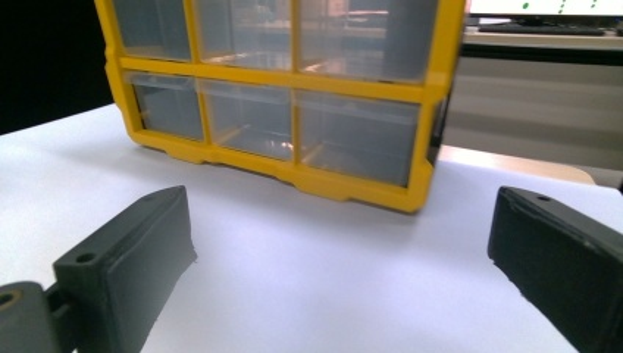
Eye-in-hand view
From where the picture was taken, the surface at column 175, row 52 is about 354 millimeters away.
Measured from the camera, the cabinet @ column 279, row 94 is 307 millimeters away.
The segment joining the surface at column 594, row 158 and the cabinet @ column 279, row 94 has a length of 1367 millimeters.
The surface at column 199, row 47 sits 339 millimeters from the camera.
The estimated depth of the surface at column 462, row 266 from the camera is 245 millimeters.
The depth of the surface at column 594, row 158 minus the depth of the surface at column 506, row 183 comes out to 805 millimeters.
The z-distance from the camera to the surface at column 43, row 169 is 386 millimeters.
